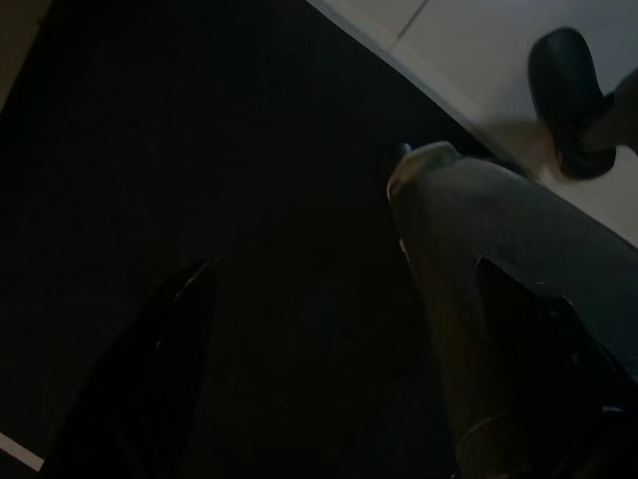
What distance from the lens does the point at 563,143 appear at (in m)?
0.559

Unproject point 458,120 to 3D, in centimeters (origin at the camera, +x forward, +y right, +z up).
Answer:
(55.7, 18.1, 15.4)

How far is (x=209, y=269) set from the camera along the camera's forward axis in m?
0.110

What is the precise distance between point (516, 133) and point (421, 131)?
12.4 centimetres

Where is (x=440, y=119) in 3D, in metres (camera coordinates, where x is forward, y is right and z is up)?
(0.554, 0.156, 0.154)

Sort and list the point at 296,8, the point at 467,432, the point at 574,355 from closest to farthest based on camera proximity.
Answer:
the point at 574,355 < the point at 467,432 < the point at 296,8

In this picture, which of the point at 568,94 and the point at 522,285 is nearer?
the point at 522,285

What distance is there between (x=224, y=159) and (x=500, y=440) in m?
0.521

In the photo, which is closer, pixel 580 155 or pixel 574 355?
pixel 574 355

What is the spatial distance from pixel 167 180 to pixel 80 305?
22.9cm

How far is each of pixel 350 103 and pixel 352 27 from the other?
0.303 feet

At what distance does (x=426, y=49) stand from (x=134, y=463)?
0.567m

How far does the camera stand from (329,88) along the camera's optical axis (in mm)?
545

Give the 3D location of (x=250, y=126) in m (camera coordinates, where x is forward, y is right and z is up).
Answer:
(0.557, -0.088, 0.146)

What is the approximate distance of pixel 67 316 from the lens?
2.059 ft

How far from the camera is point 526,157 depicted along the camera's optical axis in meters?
0.566

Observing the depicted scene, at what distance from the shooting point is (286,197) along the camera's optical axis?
0.580 metres

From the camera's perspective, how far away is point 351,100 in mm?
548

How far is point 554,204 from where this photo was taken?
15.1 centimetres

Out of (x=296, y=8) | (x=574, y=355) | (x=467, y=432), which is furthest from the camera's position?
(x=296, y=8)

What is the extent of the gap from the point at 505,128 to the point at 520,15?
13.4 centimetres

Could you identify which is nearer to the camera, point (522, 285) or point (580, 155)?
point (522, 285)

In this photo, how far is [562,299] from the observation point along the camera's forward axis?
0.086 meters
